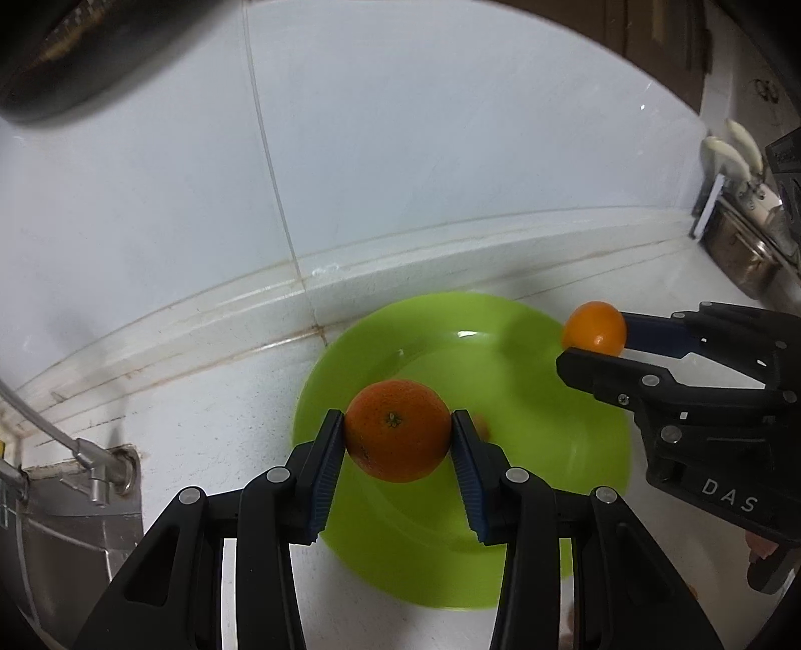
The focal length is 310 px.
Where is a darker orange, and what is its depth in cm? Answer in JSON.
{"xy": [398, 435], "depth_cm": 9.7}
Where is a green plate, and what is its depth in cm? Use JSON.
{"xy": [525, 399], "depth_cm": 19.7}
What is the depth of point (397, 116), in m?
0.16
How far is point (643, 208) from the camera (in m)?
0.30
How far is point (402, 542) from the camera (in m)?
0.14
